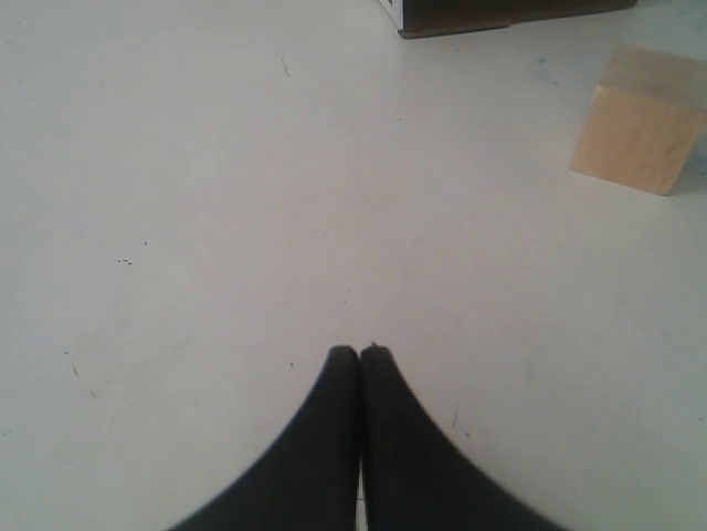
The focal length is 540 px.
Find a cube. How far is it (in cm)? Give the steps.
Position in the image: (643, 135)
Opposite edges: (624, 184), (667, 54)
Size in pixels = √((667 - 624)² + (184 - 54)²) = 137 px
Real size ≈ 7.8 cm
Distance from the camera = focal length · real size / size in pixels = 540 · 7.8 / 137 = 30.7 cm
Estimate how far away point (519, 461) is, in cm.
20.3
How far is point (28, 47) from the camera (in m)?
0.46
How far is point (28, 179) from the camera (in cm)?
32.9
